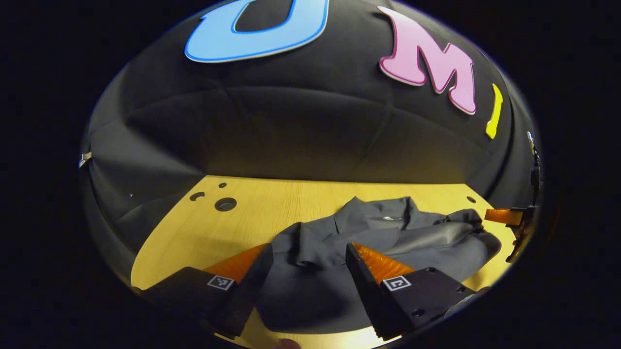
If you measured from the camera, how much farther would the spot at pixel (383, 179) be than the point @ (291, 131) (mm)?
About 103 millimetres
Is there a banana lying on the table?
No, there is no banana on the table.
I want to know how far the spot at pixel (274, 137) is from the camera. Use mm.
About 310 millimetres
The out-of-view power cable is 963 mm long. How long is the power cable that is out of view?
963 mm
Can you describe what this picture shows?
A fisheye view shows two gripper fingers with orange parts above a dark garment on a light wooden table, with colorful letters on a black cloth backdrop behind it.
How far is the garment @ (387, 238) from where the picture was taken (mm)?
About 221 millimetres
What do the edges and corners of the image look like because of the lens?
Black, with a rounded fisheye border
